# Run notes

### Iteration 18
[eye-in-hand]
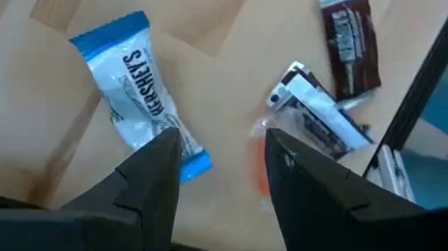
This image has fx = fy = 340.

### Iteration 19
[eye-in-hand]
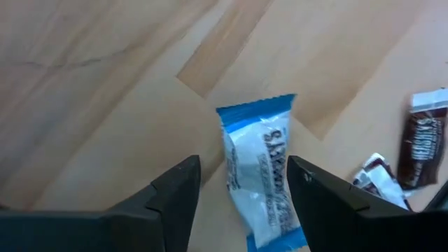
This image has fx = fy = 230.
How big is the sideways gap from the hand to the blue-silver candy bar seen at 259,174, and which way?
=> 5 millimetres right
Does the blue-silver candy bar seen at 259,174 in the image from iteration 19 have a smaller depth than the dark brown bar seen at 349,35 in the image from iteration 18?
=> yes
